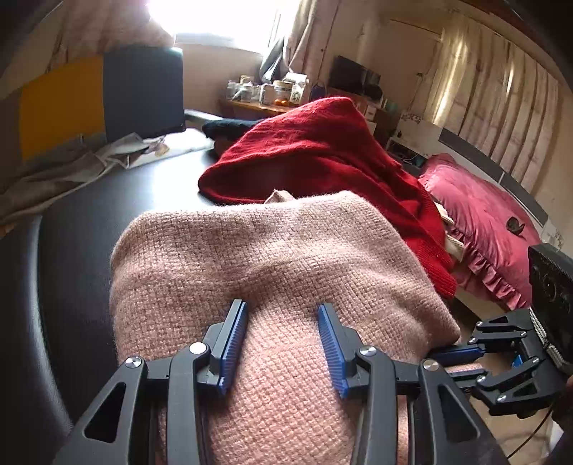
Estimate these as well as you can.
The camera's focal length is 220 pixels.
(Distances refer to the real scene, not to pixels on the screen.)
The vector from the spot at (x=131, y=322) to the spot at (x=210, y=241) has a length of 6.7 cm.
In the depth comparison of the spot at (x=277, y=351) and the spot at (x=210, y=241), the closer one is the spot at (x=277, y=351).
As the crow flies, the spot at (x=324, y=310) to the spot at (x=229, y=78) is 151.6 cm.
